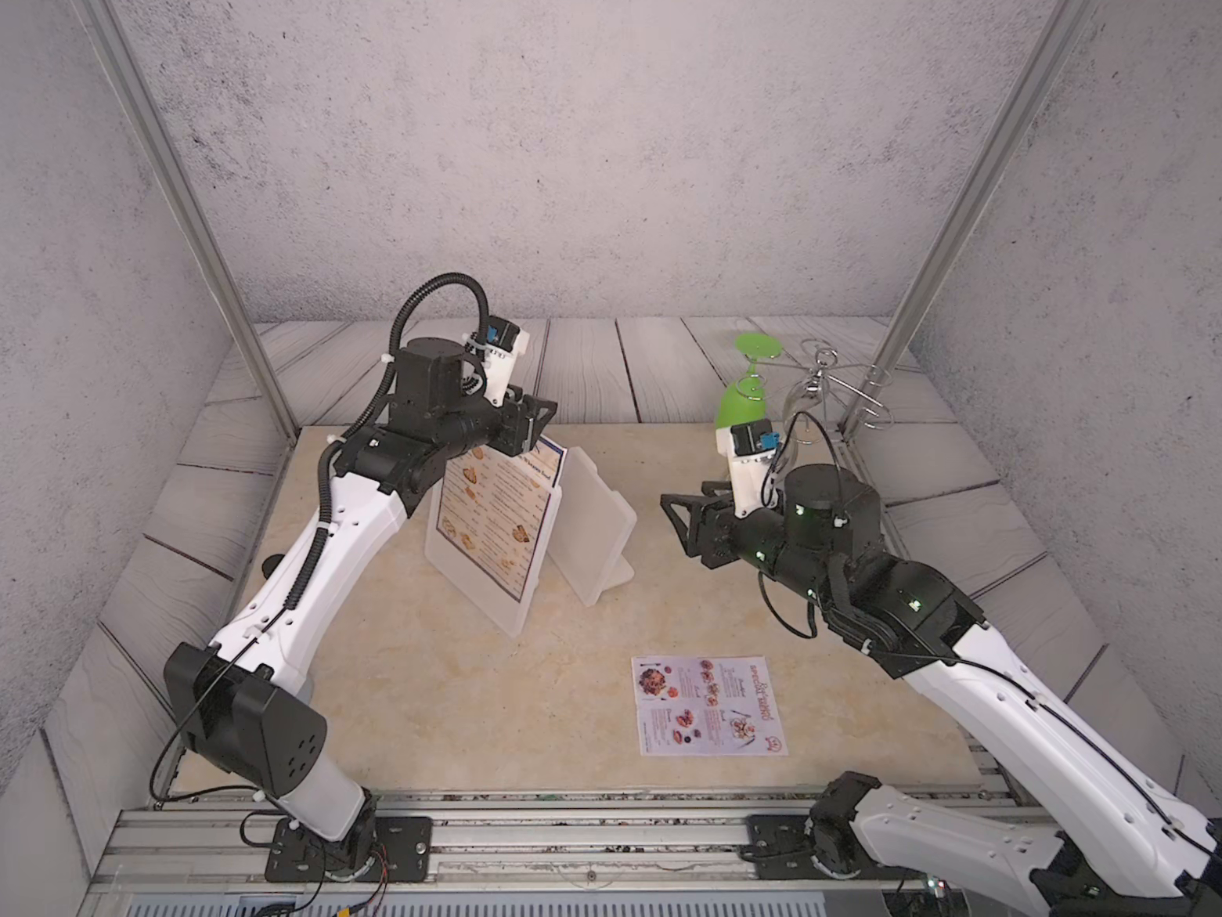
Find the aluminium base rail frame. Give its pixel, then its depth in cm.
(501, 841), 76.2 cm
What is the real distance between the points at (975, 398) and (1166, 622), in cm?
39.6
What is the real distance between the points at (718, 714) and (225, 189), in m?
1.07
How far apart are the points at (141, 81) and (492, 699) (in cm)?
97.6
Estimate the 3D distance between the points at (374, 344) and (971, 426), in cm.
102.7
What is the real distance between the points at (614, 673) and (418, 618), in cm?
32.4
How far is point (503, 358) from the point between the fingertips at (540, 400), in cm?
11.1
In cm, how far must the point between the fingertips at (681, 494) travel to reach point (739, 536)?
11.2
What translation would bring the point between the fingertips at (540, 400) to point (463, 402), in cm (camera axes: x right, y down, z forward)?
-8.5, 1.5, -10.8
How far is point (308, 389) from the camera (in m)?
1.20
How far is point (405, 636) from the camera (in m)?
0.95
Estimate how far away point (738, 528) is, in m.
0.58
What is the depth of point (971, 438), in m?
0.94
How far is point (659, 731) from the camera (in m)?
0.84
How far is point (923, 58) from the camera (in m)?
0.78
